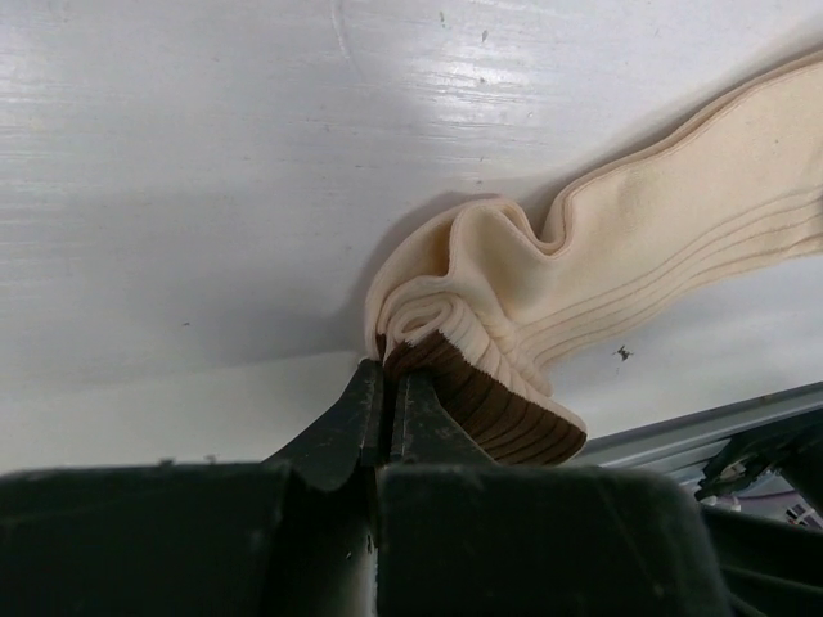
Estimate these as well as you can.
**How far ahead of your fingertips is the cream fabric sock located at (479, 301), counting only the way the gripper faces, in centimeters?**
Around 0.9 centimeters to go.

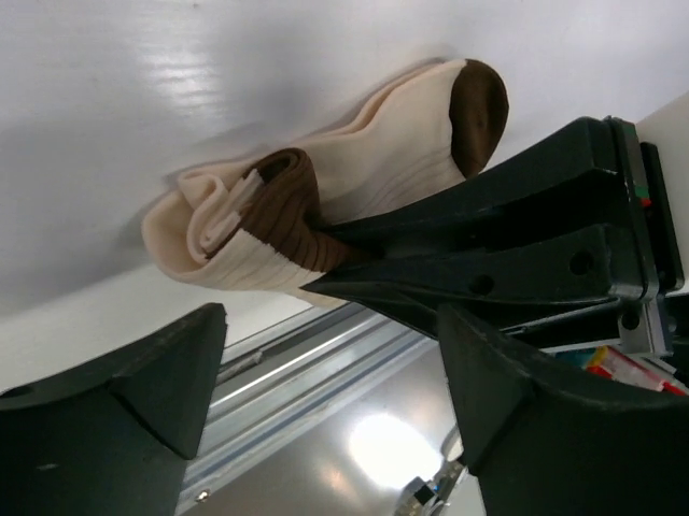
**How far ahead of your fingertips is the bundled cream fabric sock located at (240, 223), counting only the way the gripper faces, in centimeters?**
Around 2.2 centimeters to go.

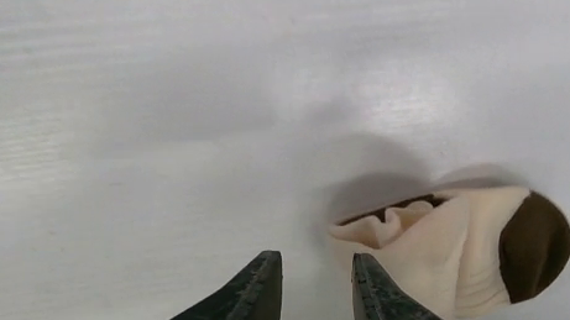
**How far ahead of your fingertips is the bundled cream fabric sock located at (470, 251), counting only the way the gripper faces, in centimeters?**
Around 4.9 centimeters to go.

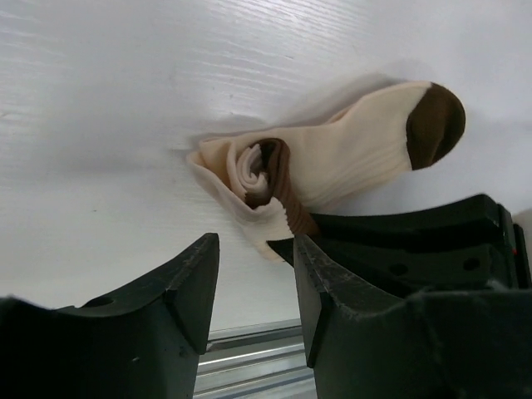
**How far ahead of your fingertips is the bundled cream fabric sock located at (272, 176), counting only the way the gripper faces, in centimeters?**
Around 4.0 centimeters to go.

